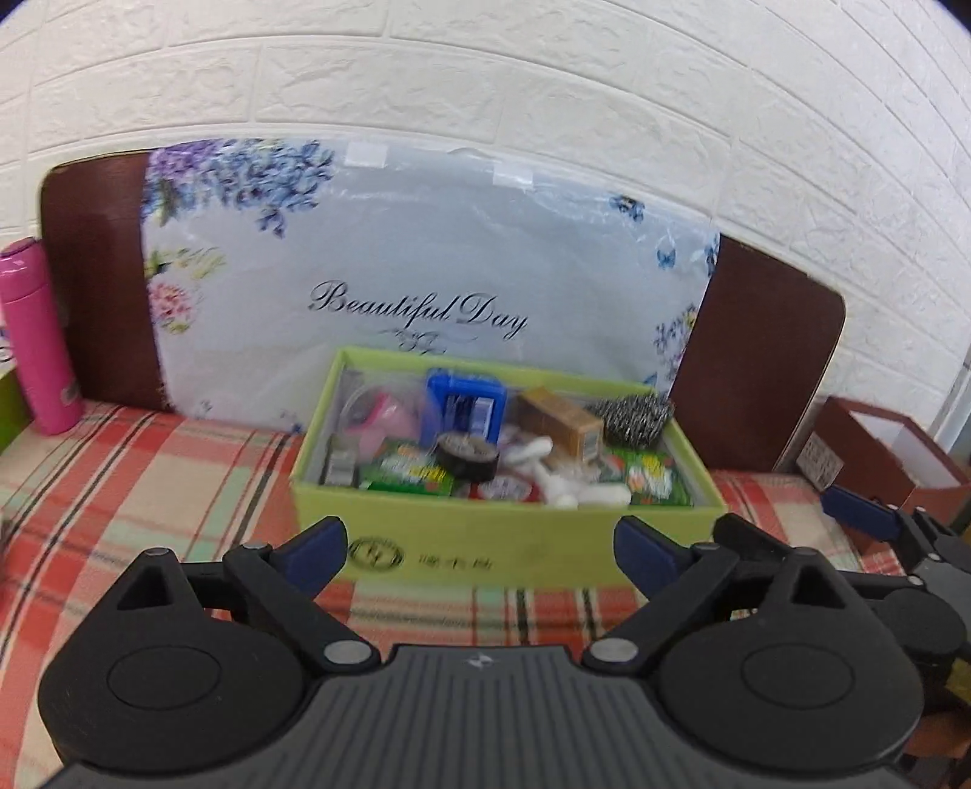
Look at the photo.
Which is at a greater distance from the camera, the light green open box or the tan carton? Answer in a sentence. The tan carton is further away.
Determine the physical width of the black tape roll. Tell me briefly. About 1.8 inches across.
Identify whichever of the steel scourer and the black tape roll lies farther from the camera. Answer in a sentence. The steel scourer is further away.
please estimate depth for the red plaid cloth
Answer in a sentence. I'd say 11.8 inches.
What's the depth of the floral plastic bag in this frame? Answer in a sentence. It's 12.9 inches away.
